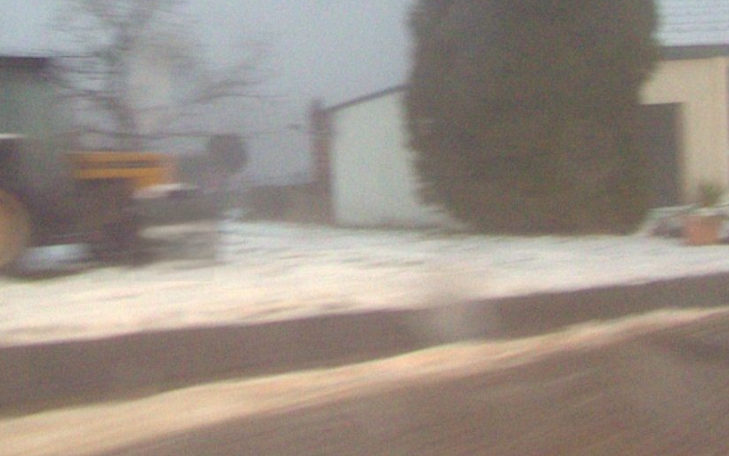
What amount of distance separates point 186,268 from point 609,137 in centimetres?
822

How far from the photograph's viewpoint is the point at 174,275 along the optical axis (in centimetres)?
840

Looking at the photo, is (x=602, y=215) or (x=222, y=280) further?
(x=602, y=215)

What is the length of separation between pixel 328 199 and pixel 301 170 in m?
1.32

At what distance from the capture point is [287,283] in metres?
8.07

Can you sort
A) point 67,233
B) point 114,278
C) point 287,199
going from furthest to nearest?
point 287,199 > point 67,233 > point 114,278

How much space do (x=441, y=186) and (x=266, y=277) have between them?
8.42 metres

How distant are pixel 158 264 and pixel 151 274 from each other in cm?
79

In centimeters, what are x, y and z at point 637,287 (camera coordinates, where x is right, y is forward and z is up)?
(257, 927, -52)

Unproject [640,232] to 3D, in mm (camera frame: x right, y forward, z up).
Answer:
(4178, 14817, -18)

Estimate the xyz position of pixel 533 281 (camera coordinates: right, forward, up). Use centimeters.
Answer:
(160, 917, -49)

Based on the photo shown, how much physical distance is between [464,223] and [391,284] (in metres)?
10.4

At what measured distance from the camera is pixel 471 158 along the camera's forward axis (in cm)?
1567

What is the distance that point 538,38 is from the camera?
14.4 metres

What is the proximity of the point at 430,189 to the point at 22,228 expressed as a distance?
9384mm

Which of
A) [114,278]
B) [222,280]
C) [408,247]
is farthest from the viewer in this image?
[408,247]

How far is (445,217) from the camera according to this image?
19.2 metres

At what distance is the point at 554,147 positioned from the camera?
567 inches

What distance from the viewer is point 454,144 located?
52.1 feet

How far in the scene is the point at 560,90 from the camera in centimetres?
1464

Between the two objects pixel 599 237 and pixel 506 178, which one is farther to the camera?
pixel 506 178

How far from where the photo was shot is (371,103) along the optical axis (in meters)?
21.7

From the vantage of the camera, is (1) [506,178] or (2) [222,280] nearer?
(2) [222,280]
